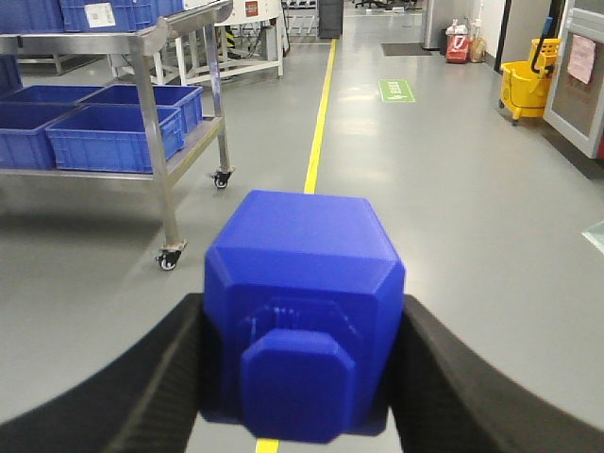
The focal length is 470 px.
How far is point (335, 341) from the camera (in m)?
0.10
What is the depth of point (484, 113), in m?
3.48
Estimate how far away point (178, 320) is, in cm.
10.1
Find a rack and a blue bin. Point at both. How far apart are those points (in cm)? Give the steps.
Rack: pixel (143, 42), depth ≈ 143.8 cm
Blue bin: pixel (305, 269), depth ≈ 10.3 cm
Difference in the image plane ≈ 71.8 cm
Depth difference = 143.8 - 10.3 = 133.5 cm
Straight-line distance = √(difference in the image plane² + depth difference²) = √(71.8² + 133.5²) = 151.6 cm
